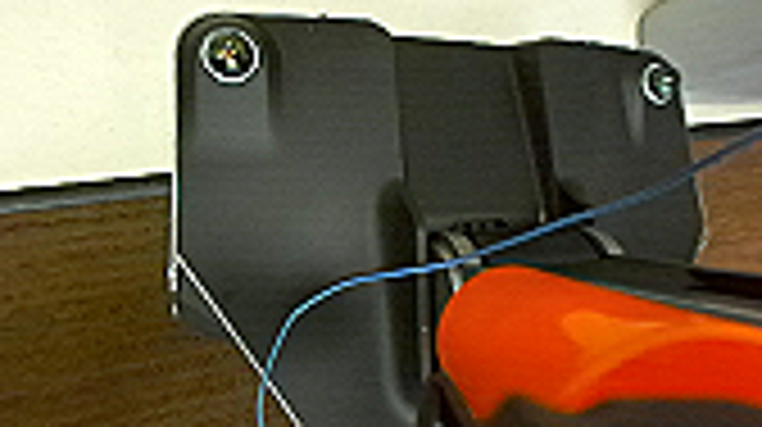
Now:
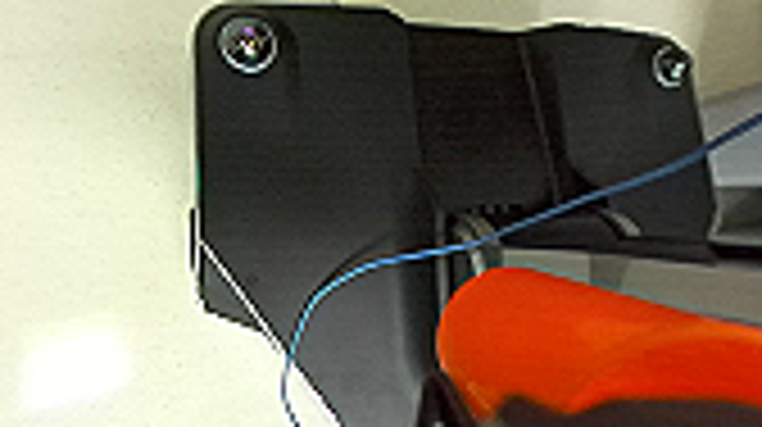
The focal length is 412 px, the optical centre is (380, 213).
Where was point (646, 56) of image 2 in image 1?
[635, 74]
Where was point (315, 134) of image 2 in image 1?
[296, 146]
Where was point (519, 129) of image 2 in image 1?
[506, 144]
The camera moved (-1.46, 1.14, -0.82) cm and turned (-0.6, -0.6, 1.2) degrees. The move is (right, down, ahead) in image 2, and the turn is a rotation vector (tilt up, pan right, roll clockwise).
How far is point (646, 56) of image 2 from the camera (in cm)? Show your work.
Match in image 1: (635, 74)
Lens distortion: small
Without the rotation = (635, 74) rotated by (0.6, 0.6, -1.2) degrees = (639, 63)
Shift in x = 639 - 646 = -7 px, too small to triangulate
Estimated depth ≈ 55.1 cm
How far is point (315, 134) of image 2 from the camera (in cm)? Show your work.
Match in image 1: (296, 146)
Lens distortion: small
Without the rotation = (296, 146) rotated by (0.6, 0.6, -1.2) degrees = (299, 143)
Shift in x = 299 - 315 = -16 px
Pixels from centre = 299 - 380 = -81 px
Depth = (focal length × move right - pixels from centre × move ahead) / shift = (412 × (-1.46) - (-81) × (-0.82)) / (-16) = (-601.52 - 66.42) / (-16) = -667.94 / (-16) = 41.7 cm
